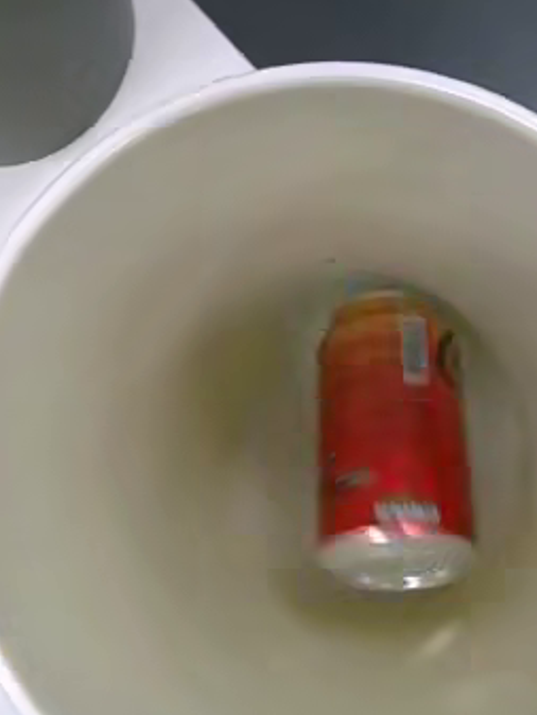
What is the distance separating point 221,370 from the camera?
15.23 inches

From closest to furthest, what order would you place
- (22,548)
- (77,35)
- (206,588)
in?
(22,548) < (206,588) < (77,35)

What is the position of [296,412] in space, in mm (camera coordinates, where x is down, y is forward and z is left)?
(30, 442, -15)

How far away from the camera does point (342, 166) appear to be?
268 mm

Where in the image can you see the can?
(397, 442)

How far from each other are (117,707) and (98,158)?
0.158m

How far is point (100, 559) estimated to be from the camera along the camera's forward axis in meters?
0.289

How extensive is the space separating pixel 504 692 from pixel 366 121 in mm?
180

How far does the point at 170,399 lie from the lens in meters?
0.354

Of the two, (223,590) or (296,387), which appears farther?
(296,387)

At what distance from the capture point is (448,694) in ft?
0.898

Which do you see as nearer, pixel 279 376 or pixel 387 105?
pixel 387 105

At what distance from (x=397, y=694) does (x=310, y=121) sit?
195 millimetres

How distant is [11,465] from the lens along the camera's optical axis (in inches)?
10.08

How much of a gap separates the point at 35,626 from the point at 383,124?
0.175m

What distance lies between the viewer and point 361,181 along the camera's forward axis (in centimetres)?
27.7

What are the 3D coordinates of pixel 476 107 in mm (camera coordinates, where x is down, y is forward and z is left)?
(-64, 214, -53)

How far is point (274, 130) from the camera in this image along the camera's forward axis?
0.800ft
